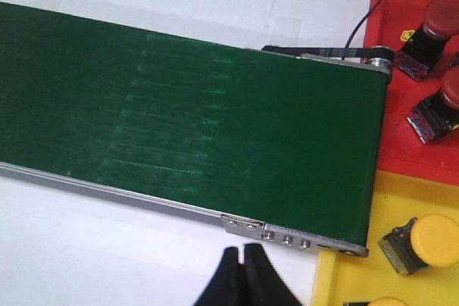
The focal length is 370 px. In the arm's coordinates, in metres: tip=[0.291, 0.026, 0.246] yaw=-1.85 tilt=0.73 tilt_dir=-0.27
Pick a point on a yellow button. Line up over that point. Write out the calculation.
Yellow button: pixel (438, 240)
Where the gripper would land: (251, 300)
Offset right in the picture ≈ 0.135 m
Offset up in the picture ≈ 0.039 m
Picture right, in the arm's axes = (cos(yaw), sin(yaw)) = (cos(-1.85), sin(-1.85)) = (-0.276, -0.961)
Picture up, in the arm's axes = (-sin(yaw), cos(yaw)) = (0.961, -0.276)
Move = offset right · picture right + offset up · picture up = 0.135 · (-0.276, -0.961) + 0.039 · (0.961, -0.276) = (0.000, -0.140) m
Goal = tip + move = (0.291, 0.026) + (0.000, -0.140) = (0.291, -0.114) m
Length of the move = √(0.000² + (-0.140)²) = 0.140 m
Lined up to begin with (within 0.02 m)? 0.140 ≥ 0.02, so no
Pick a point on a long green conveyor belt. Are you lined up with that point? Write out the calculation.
Long green conveyor belt: pixel (231, 132)
Where the gripper would land: (251, 300)
Offset right in the picture ≈ -0.013 m
Offset up in the picture ≈ 0.132 m
Picture right, in the arm's axes = (cos(yaw), sin(yaw)) = (cos(-1.85), sin(-1.85)) = (-0.276, -0.961)
Picture up, in the arm's axes = (-sin(yaw), cos(yaw)) = (0.961, -0.276)
Move = offset right · picture right + offset up · picture up = -0.013 · (-0.276, -0.961) + 0.132 · (0.961, -0.276) = (0.130, -0.024) m
Goal = tip + move = (0.291, 0.026) + (0.130, -0.024) = (0.421, 0.002) m
Length of the move = √(0.130² + (-0.024)²) = 0.132 m
Lined up (within 0.02 m)? 0.132 ≥ 0.02, so no
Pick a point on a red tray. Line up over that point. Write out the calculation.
Red tray: pixel (450, 160)
Where the gripper would land: (251, 300)
Offset right in the picture ≈ 0.194 m
Offset up in the picture ≈ 0.128 m
Picture right, in the arm's axes = (cos(yaw), sin(yaw)) = (cos(-1.85), sin(-1.85)) = (-0.276, -0.961)
Picture up, in the arm's axes = (-sin(yaw), cos(yaw)) = (0.961, -0.276)
Move = offset right · picture right + offset up · picture up = 0.194 · (-0.276, -0.961) + 0.128 · (0.961, -0.276) = (0.069, -0.222) m
Goal = tip + move = (0.291, 0.026) + (0.069, -0.222) = (0.360, -0.196) m
Length of the move = √(0.069² + (-0.222)²) = 0.232 m
Lined up to begin with (within 0.02 m)? 0.232 ≥ 0.02, so no
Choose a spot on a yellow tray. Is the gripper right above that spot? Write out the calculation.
Yellow tray: pixel (444, 297)
Where the gripper would land: (251, 300)
Offset right in the picture ≈ 0.168 m
Offset up in the picture ≈ 0.003 m
Picture right, in the arm's axes = (cos(yaw), sin(yaw)) = (cos(-1.85), sin(-1.85)) = (-0.276, -0.961)
Picture up, in the arm's axes = (-sin(yaw), cos(yaw)) = (0.961, -0.276)
Move = offset right · picture right + offset up · picture up = 0.168 · (-0.276, -0.961) + 0.003 · (0.961, -0.276) = (-0.043, -0.162) m
Goal = tip + move = (0.291, 0.026) + (-0.043, -0.162) = (0.248, -0.136) m
Length of the move = √((-0.043)² + (-0.162)²) = 0.168 m
Lined up (within 0.02 m)? 0.168 ≥ 0.02, so no
